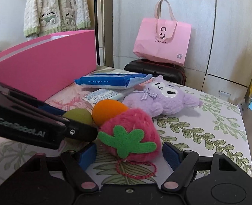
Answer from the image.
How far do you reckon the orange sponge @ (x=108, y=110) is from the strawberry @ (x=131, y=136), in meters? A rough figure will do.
0.06 m.

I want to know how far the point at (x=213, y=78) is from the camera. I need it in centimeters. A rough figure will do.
81 cm.

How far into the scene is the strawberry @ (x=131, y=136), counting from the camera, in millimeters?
117 mm.

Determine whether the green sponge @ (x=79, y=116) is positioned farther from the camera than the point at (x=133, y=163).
Yes.

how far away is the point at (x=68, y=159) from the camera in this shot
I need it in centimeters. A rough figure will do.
8 cm.

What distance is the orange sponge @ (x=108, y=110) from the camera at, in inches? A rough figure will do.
6 in.

